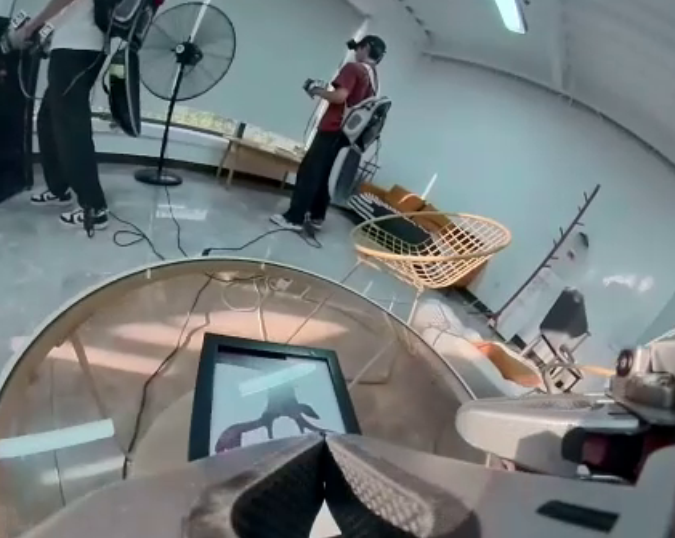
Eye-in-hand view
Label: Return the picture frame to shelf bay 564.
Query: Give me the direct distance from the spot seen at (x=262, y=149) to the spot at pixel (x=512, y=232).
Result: 2.80m.
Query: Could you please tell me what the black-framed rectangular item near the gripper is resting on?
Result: A round, see-through table
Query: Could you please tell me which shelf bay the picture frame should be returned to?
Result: Shelf bay 564
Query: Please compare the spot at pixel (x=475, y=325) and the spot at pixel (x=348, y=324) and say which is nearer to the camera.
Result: The spot at pixel (x=348, y=324).
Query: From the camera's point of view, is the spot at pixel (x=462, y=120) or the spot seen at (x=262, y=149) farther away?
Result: The spot at pixel (x=462, y=120).
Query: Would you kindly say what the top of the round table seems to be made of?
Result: It seems to be made of clear glass or a similar transparent material.
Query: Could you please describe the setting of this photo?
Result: An indoor room with pale walls
